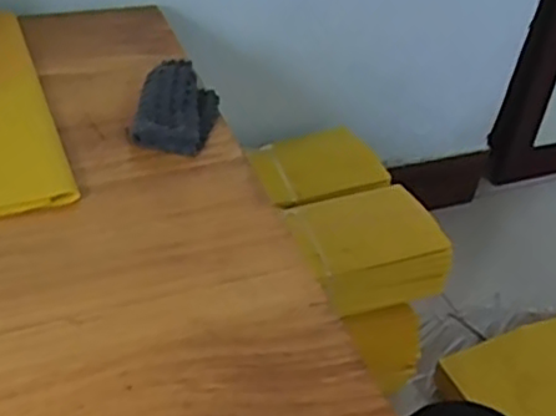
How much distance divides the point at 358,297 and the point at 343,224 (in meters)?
0.09

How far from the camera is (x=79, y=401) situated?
482 millimetres

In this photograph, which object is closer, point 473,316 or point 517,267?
point 473,316

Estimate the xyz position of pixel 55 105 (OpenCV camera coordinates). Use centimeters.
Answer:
(-21.1, -9.7, 71.6)

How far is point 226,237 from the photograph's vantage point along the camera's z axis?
0.60m

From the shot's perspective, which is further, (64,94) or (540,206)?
(540,206)

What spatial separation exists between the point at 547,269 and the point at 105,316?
3.898 feet

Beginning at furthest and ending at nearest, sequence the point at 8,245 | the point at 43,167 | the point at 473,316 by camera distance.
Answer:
1. the point at 473,316
2. the point at 43,167
3. the point at 8,245

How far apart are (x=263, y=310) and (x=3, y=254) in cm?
19.8

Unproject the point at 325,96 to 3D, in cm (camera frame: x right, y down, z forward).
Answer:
(9.1, -21.2, 144.4)

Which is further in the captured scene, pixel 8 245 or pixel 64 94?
pixel 64 94

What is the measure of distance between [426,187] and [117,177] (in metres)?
0.84

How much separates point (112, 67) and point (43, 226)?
0.24 meters

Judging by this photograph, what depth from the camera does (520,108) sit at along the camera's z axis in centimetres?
131.9

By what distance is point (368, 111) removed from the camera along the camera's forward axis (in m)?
1.42

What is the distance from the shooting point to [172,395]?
1.609 ft

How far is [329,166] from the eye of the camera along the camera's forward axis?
1029 mm

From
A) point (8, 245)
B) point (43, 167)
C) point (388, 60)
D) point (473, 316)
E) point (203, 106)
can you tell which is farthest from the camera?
point (388, 60)

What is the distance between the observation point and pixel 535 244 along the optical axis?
1.51 m

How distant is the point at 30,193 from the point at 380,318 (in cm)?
50.4

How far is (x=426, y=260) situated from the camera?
906 millimetres

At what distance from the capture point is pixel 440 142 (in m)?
1.34

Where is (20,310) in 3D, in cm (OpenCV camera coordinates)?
(-17.9, 7.2, 52.6)
